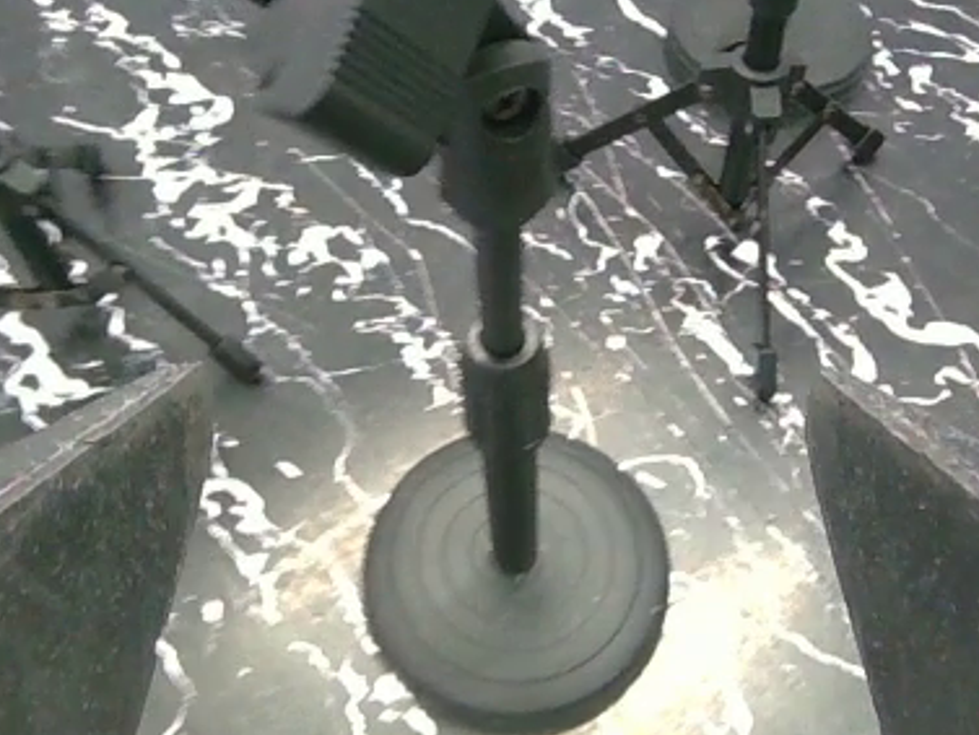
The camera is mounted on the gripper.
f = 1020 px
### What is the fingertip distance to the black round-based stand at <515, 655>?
about 8.6 inches

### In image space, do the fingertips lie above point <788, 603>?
yes

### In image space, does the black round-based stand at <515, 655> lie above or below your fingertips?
below

